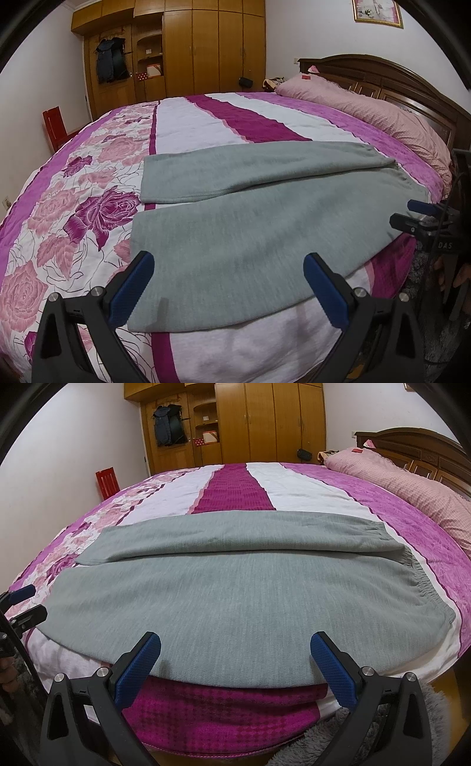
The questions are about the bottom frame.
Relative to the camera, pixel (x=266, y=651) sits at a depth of 125 millimetres.
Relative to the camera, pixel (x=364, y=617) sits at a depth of 136 millimetres.
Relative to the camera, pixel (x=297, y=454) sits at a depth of 2156 millimetres.
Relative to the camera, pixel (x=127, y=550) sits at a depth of 247 millimetres.
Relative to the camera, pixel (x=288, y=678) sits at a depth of 108 millimetres.
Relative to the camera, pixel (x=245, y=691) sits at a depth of 109 millimetres.
